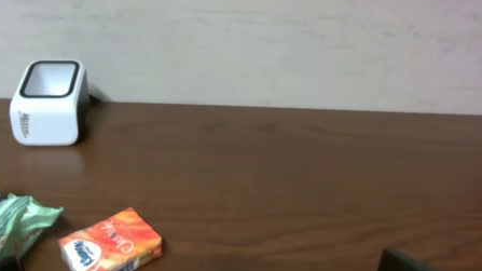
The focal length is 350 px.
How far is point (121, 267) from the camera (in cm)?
27.9
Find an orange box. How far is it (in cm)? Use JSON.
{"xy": [107, 249], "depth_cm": 28.5}
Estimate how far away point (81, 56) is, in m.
0.582
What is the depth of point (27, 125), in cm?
46.3
